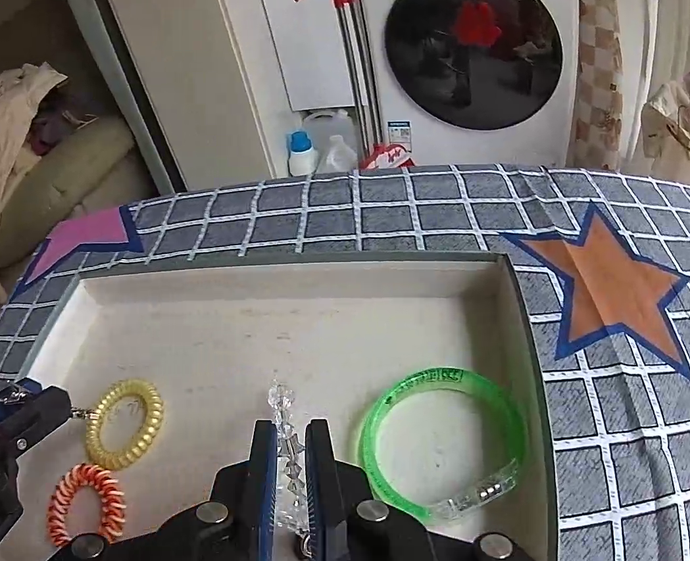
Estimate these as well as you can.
| the surface at column 414, row 27 or the surface at column 453, row 314 nearer camera | the surface at column 453, row 314 |
| depth of the surface at column 288, row 181 | 349 millimeters |
| range to the surface at column 119, row 72 | 787 millimeters |
| the surface at column 26, row 325 depth from viewpoint | 277 millimeters |
| Euclidean the surface at column 26, row 325–the surface at column 234, row 91 | 728 millimeters |
| farther one between the surface at column 234, row 91 and the surface at column 388, row 111 | the surface at column 388, row 111 |
